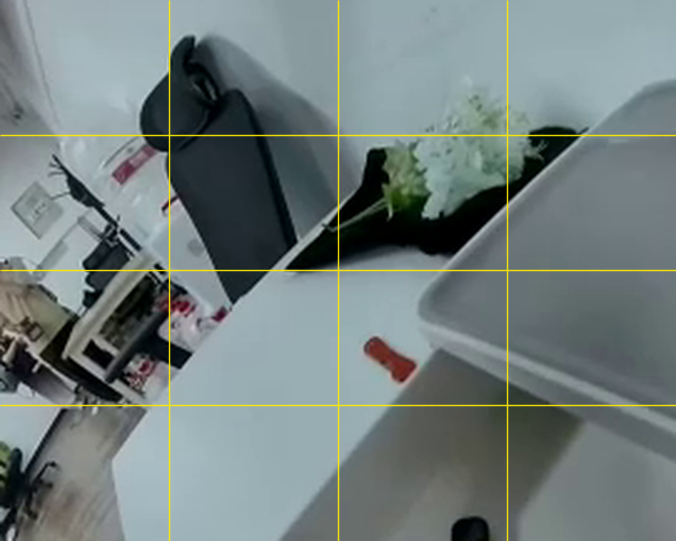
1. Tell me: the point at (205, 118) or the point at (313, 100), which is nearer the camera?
The point at (313, 100)
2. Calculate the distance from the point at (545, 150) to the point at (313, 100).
44.8 centimetres
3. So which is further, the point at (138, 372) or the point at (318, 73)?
The point at (138, 372)
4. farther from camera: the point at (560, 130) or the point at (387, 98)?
The point at (387, 98)
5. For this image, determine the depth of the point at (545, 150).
32.3 centimetres
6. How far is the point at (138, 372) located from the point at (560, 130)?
214.3 centimetres
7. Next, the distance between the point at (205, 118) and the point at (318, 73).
31.7 centimetres
